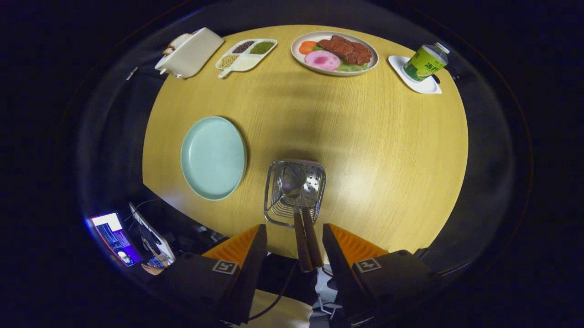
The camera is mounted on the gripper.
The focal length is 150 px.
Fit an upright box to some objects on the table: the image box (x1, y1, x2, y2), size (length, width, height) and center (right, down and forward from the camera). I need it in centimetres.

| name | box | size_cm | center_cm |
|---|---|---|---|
| light blue plate | [181, 116, 246, 200] | [21.7, 19.8, 2.3] | [-19.4, -1.6, 31.0] |

